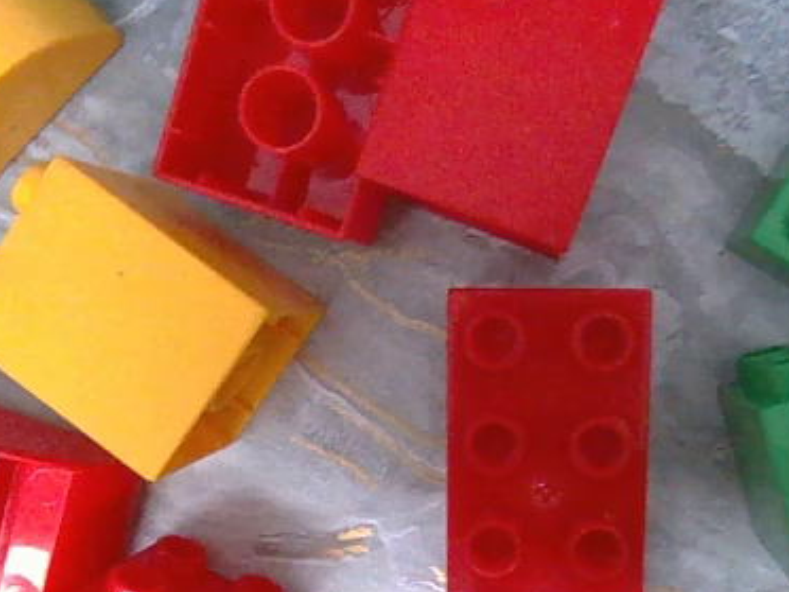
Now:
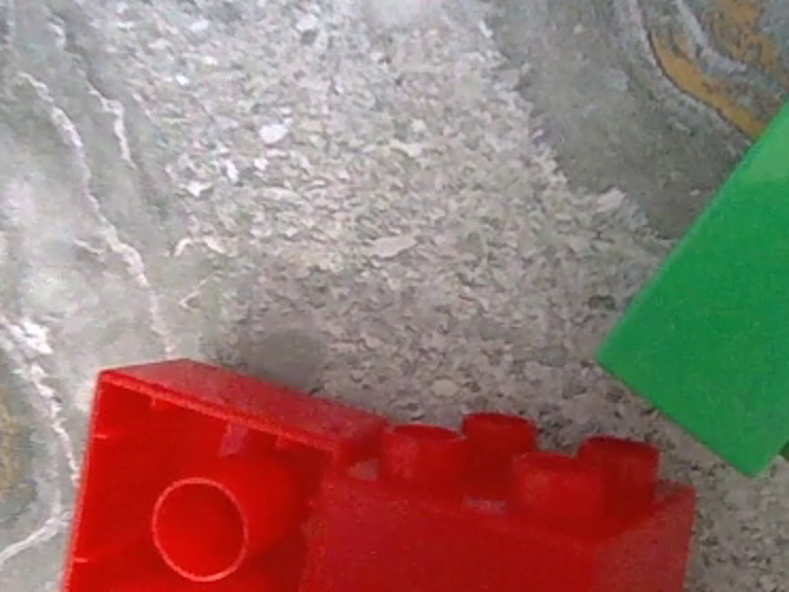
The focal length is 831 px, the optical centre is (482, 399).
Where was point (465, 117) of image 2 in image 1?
out of view
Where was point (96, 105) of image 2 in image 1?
out of view
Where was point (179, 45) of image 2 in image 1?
out of view
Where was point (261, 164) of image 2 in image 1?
out of view
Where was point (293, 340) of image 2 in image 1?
out of view
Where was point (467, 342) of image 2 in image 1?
out of view
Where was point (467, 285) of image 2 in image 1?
out of view
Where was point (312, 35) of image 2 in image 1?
out of view
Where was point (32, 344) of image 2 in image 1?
out of view
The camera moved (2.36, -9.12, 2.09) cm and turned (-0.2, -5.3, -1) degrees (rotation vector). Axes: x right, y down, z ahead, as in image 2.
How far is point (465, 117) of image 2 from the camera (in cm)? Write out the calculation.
Same point in image 1: out of view, so can't triangulate
Estimated depth ≈ 10.9 cm
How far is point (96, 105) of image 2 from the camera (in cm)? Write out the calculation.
Same point in image 1: out of view, so can't triangulate
Estimated depth ≈ 11.8 cm
